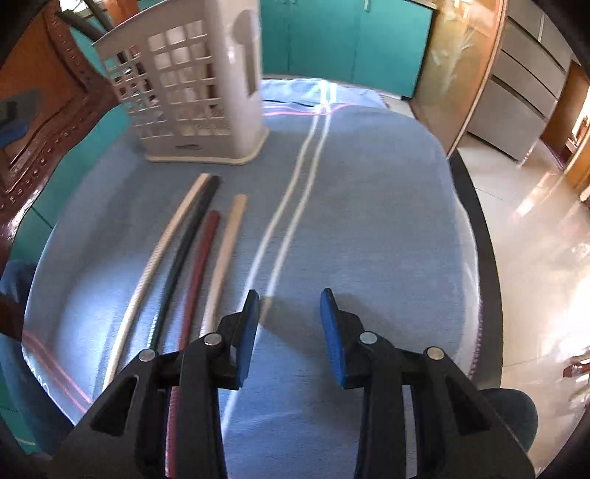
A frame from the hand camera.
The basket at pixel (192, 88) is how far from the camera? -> Around 5.3 in.
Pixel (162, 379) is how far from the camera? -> Around 2.4 in.
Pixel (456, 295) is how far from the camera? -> Around 4.7 in.
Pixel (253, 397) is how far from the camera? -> Around 3.8 in.
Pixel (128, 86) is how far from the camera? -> Around 4.8 in.
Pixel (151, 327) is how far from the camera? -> Around 4.4 in.
